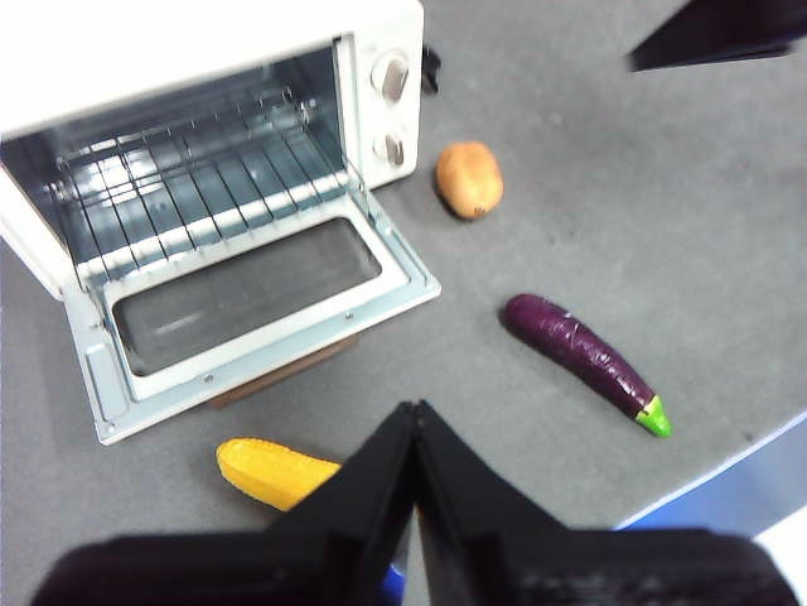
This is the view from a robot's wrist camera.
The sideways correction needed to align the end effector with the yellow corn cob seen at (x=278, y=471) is 3.9 inches to the left.
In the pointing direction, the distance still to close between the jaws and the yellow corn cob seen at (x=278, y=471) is 9.6 inches.
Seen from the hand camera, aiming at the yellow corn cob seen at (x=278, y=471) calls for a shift down.
